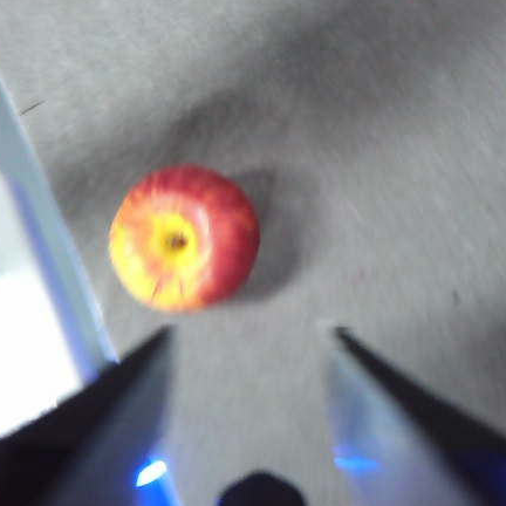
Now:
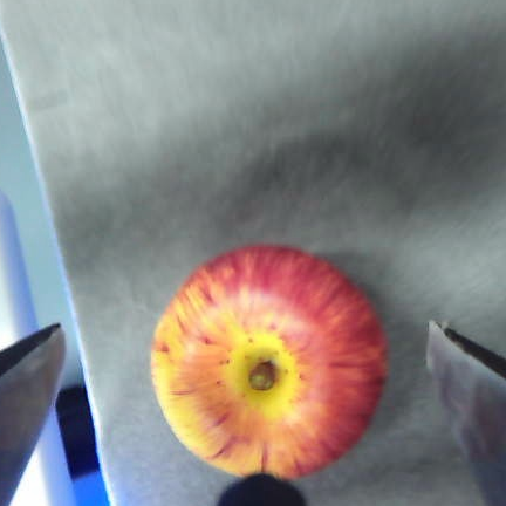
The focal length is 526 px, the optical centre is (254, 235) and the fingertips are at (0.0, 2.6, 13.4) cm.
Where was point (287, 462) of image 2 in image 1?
[196, 289]
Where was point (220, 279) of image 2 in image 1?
[140, 188]
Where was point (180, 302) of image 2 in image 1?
[122, 207]
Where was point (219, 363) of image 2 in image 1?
[146, 237]
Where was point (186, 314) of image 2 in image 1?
[124, 212]
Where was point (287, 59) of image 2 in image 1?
[190, 42]
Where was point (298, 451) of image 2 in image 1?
[201, 281]
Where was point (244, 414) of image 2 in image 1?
[165, 264]
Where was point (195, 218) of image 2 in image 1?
[142, 167]
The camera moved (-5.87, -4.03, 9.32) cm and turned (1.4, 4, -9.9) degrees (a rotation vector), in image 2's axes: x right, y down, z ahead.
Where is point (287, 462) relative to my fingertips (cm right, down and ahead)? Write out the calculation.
Match in image 1: (196, 289)
Lens distortion: small
Without the rotation = (196, 289) rotated by (-1.4, -4, 9.9) degrees = (149, 288)
Disparity in y = 288 - 462 = -174 px
Pixels from centre = 288 - 235 = 53 px
Depth = (focal length * move down - pixels from centre * move ahead) / disparity = (526 * (-4.03) - 53 * 9.32) / (-174) = (-2119.78 - 493.96) / (-174) = -2613.74 / (-174) = 15.0 cm
Right of the camera = (x - centre x) * depth / focal length = (287 - 254) * 15.0 / 526 = 0.9 cm
Down from the camera = (y - centre y) * depth / focal length = (462 - 235) * 15.0 / 526 = 6.5 cm
Offset = (right, down, depth) - fingertips = (0.9, 6.5, 15.0) - (0.0, 2.6, 13.4) = (0.9, 3.9, 1.6) cm
If I closed now, would that point be between the fingertips? no
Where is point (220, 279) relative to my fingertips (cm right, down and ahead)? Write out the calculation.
Match in image 1: (140, 188)
Lens distortion: small
Without the rotation = (140, 188) rotated by (-1.4, -4, 9.9) degrees = (110, 178)
Disparity in x = 110 - 220 = -110 px
Pixels from centre = 110 - 254 = -144 px
Depth = (focal length * move right - pixels from centre * move ahead) / disparity = (526 * (-5.87) - (-144) * 9.32) / (-110) = (-3087.62 - (-1342.08)) / (-110) = -1745.54 / (-110) = 15.9 cm
Right of the camera = (x - centre x) * depth / focal length = (220 - 254) * 15.9 / 526 = -1.0 cm
Down from the camera = (y - centre y) * depth / focal length = (279 - 235) * 15.9 / 526 = 1.3 cm
Offset = (right, down, depth) - fingertips = (-1.0, 1.3, 15.9) - (0.0, 2.6, 13.4) = (-1.0, -1.3, 2.5) cm
If I closed now, would that point be between the fingertips? no
